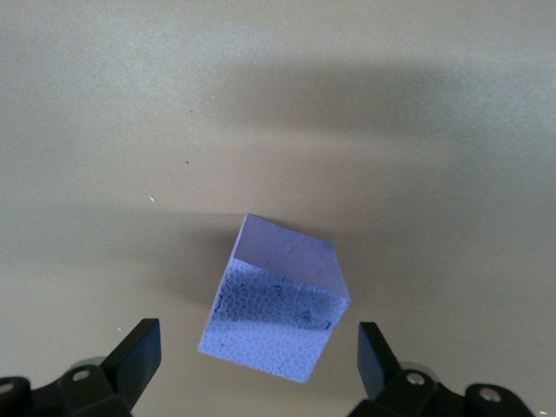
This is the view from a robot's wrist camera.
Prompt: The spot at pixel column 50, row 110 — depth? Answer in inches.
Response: 7.5

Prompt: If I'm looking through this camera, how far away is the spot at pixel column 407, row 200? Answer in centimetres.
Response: 20.7

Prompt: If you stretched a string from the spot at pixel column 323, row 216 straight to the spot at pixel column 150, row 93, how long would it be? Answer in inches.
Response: 4.9

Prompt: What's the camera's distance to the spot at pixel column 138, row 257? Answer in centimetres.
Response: 22.3

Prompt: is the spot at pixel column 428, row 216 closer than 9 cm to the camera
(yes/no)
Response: No.

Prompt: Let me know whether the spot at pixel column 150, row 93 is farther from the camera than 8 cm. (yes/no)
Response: Yes.

